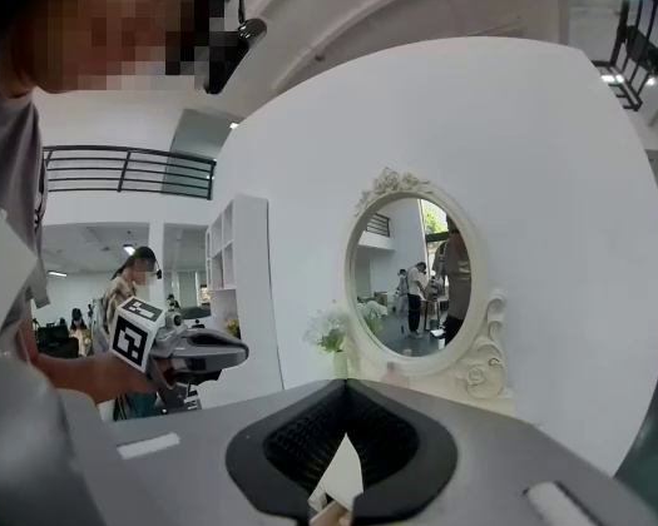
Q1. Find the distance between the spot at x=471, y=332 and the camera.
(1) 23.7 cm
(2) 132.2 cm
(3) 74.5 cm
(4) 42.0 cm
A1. 4

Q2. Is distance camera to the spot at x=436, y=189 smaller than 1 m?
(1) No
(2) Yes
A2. 2

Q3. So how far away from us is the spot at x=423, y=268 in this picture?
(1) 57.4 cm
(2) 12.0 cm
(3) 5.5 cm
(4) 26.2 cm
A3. 1

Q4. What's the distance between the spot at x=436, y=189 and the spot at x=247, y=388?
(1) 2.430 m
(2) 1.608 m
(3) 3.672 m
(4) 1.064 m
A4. 2

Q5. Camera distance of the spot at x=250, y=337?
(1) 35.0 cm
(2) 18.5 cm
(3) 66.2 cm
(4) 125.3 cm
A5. 4

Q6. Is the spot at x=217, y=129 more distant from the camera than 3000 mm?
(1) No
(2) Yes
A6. 2

